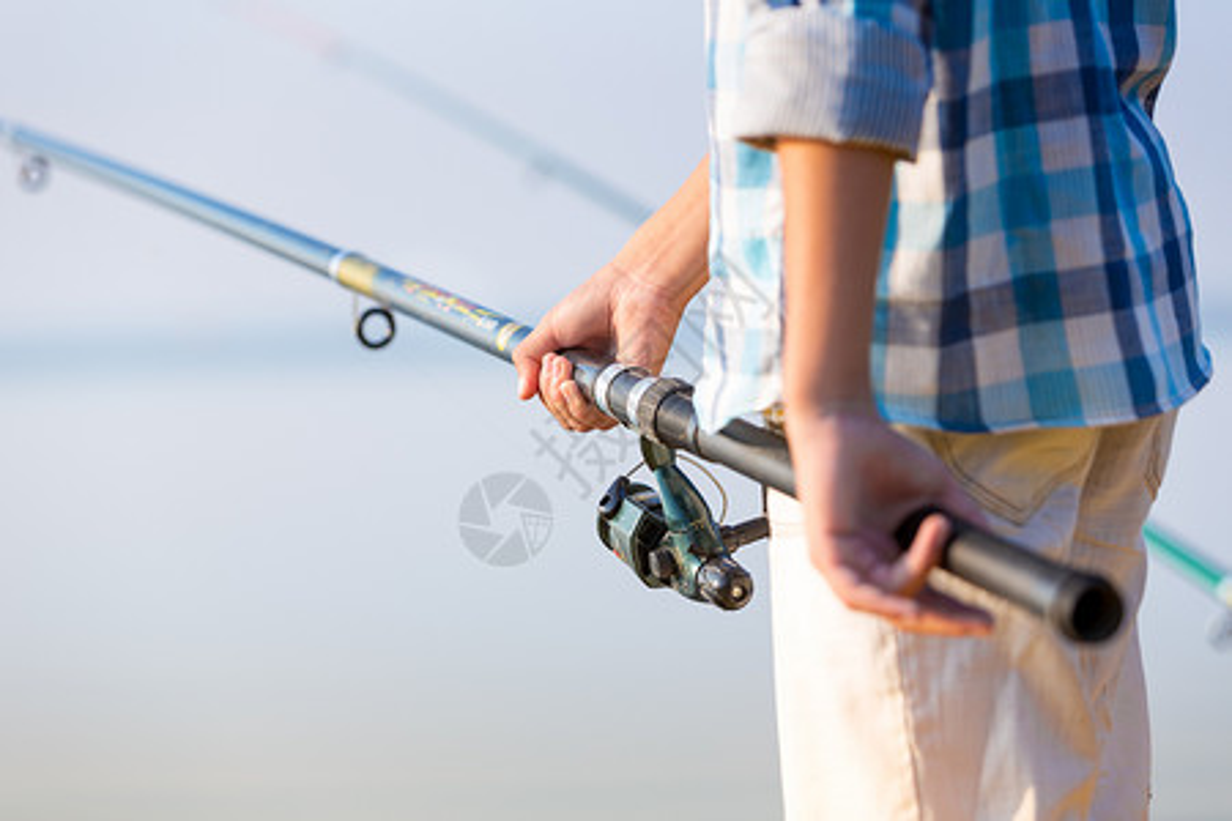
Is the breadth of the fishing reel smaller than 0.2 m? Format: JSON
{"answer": true}
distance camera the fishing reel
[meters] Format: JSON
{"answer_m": 1.60}
